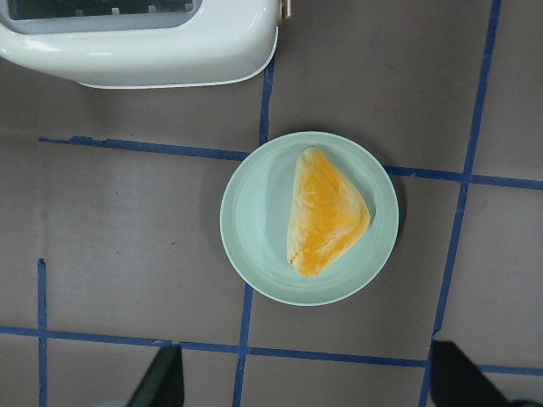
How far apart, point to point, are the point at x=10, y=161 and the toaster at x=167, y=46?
0.285 m

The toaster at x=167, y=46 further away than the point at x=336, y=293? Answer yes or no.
no

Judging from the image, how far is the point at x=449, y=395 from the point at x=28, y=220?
0.476 m

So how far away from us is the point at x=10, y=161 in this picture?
0.455 m

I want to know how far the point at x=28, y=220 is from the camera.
0.466 m

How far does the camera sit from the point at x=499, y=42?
0.442 m

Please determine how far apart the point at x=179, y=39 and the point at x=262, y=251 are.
0.258 m

